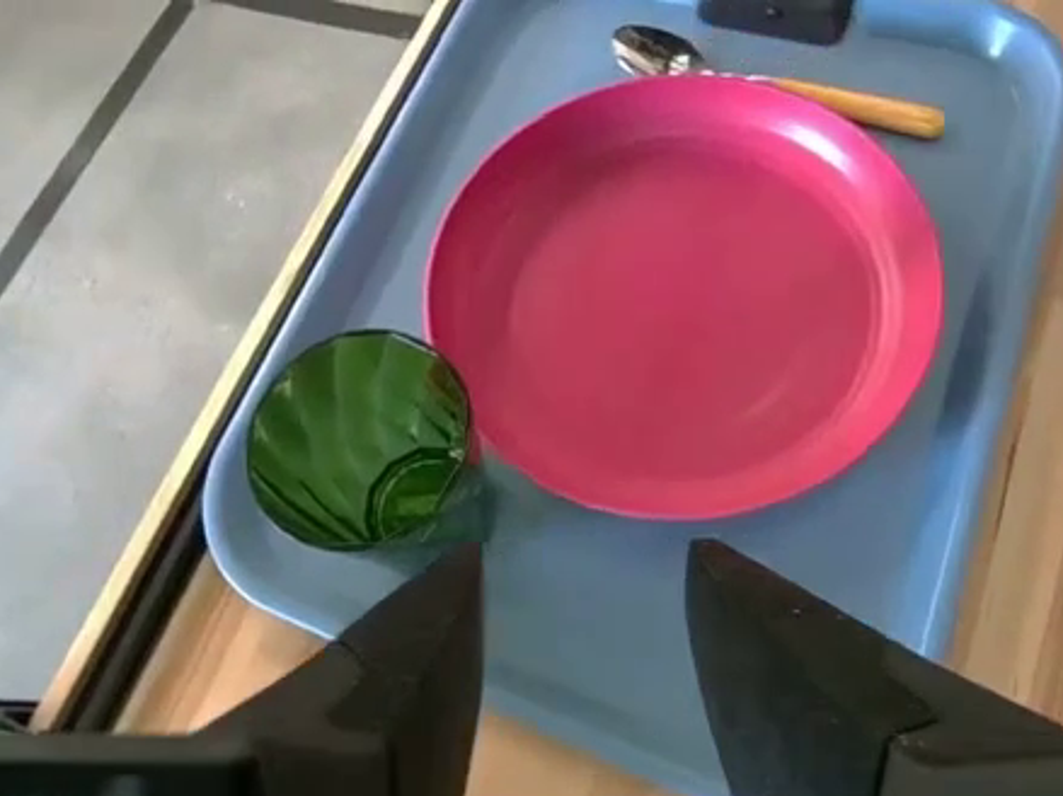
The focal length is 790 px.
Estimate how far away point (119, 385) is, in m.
1.49
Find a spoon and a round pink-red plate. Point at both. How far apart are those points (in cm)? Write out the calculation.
Spoon: at (654, 52), depth ≈ 45.9 cm
Round pink-red plate: at (688, 269), depth ≈ 41.8 cm
Offset across the image ≈ 13.8 cm
Depth offset = 45.9 − 41.8 = 4.1 cm
Straight-line distance = √(offset across the image² + depth offset²) = √(13.8² + 4.1²) = 14.4 cm
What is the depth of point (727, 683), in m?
0.09
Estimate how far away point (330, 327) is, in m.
0.44
